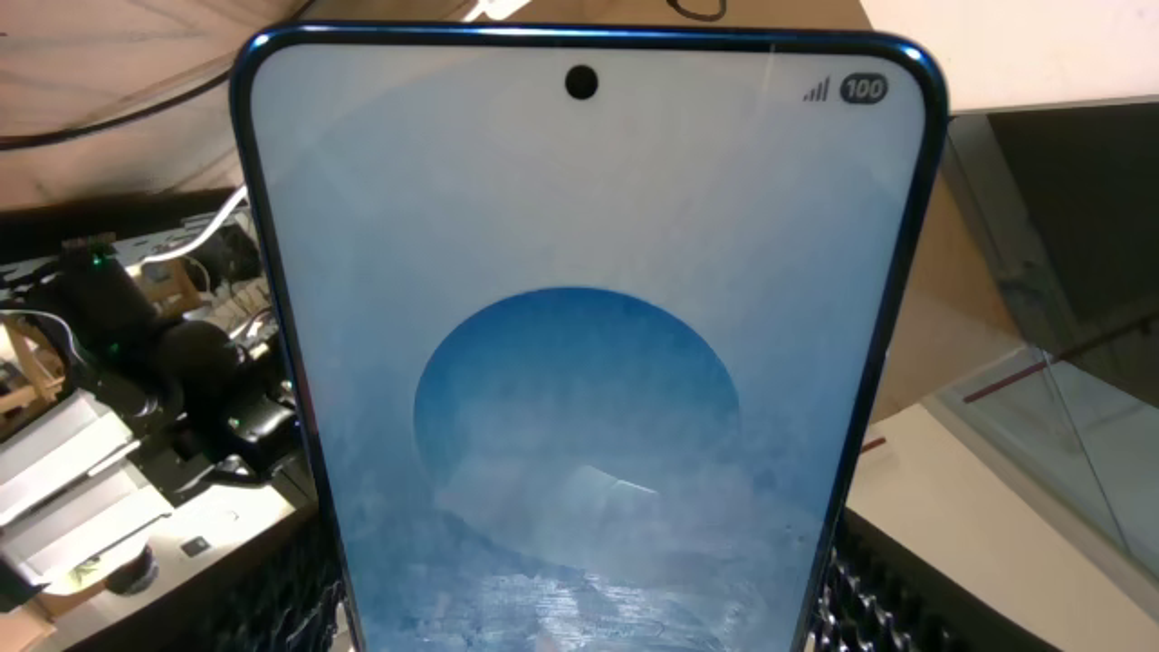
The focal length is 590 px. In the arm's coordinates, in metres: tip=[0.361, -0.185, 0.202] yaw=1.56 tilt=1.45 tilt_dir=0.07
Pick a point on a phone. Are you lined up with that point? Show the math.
Phone: pixel (589, 216)
Where the gripper would land if lowered straight down: (578, 534)
Gap right in the picture: about 0.030 m
Gap up in the picture: about 0.012 m
Picture right, in the arm's axes = (cos(yaw), sin(yaw)) = (cos(1.56), sin(1.56)) = (0.011, 1.000)
Picture up, in the arm's axes = (-sin(yaw), cos(yaw)) = (-1.000, 0.011)
Move = gap right * picture right + gap up * picture up = 0.030 * (0.011, 1.000) + 0.012 * (-1.000, 0.011) = (-0.012, 0.030) m
Goal = tip + move = (0.361, -0.185) + (-0.012, 0.030) = (0.349, -0.155) m
Distance to move = sqrt((-0.012)^2 + 0.030^2) = 0.032 m
Lined up (within 0.02 m)? 0.032 >= 0.02, so no
